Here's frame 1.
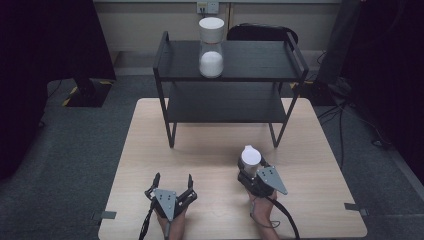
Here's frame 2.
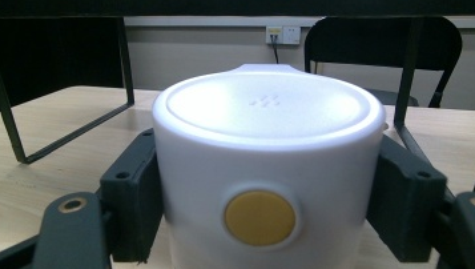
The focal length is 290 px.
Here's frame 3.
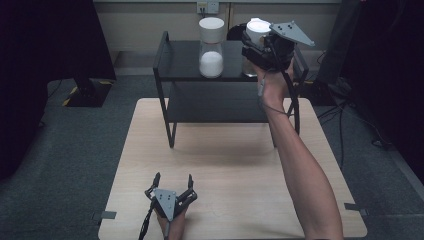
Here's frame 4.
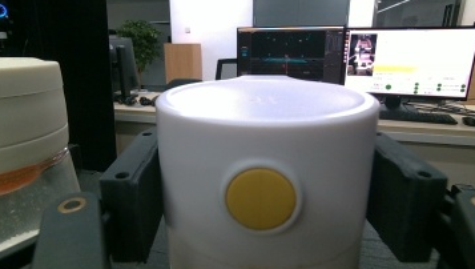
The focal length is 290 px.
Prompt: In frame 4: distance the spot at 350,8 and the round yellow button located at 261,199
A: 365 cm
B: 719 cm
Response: A: 365 cm

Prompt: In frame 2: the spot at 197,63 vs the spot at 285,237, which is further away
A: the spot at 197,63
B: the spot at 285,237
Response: A: the spot at 197,63

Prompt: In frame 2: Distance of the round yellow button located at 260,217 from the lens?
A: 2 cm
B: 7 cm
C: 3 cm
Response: B: 7 cm

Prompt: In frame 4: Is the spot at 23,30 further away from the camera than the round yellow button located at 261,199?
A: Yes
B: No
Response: A: Yes

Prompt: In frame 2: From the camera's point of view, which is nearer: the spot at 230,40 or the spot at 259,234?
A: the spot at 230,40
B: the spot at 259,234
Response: B: the spot at 259,234

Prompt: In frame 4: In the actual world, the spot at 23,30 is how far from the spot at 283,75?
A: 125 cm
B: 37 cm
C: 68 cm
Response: A: 125 cm

